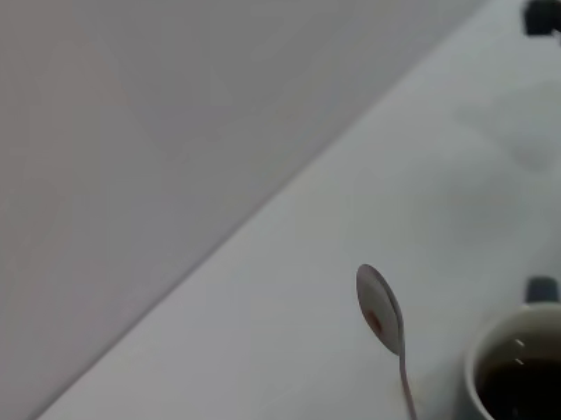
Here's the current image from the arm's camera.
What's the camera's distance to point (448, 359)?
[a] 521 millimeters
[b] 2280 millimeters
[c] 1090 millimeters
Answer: a
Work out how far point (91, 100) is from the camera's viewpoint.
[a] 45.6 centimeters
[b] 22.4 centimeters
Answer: a
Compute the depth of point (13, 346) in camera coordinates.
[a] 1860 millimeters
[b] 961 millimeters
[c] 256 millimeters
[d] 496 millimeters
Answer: d
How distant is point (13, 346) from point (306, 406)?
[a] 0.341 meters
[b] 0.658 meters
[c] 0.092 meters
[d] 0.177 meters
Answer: d
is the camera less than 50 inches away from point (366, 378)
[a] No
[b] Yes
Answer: b
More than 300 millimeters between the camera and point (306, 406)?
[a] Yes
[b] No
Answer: a
